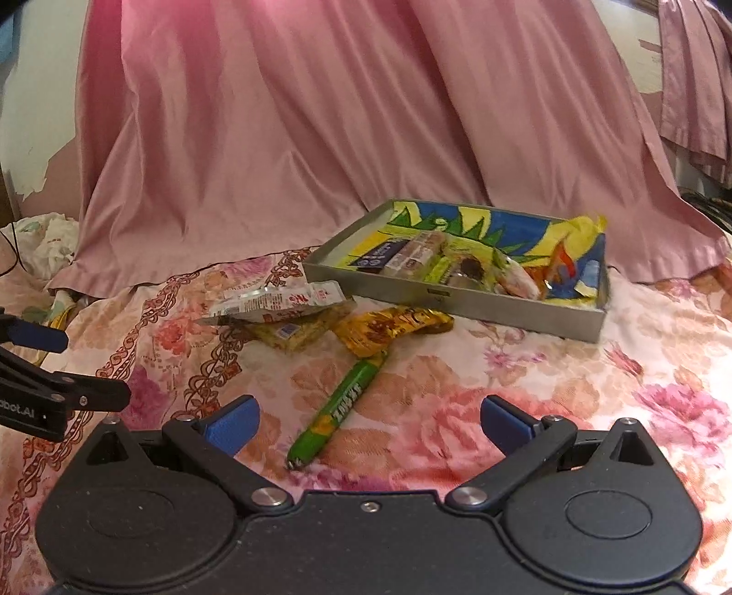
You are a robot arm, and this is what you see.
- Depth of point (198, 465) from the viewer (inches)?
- Somewhere near 2.5 inches.
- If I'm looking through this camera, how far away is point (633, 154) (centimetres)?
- 38.8 centimetres.
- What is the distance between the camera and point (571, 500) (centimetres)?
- It's roughly 5.0 centimetres from the lens.
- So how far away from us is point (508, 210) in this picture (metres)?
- Depth: 0.480 metres.
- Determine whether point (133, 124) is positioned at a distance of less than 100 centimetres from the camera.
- Yes
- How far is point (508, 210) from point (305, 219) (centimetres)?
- That's roughly 34.6 centimetres.
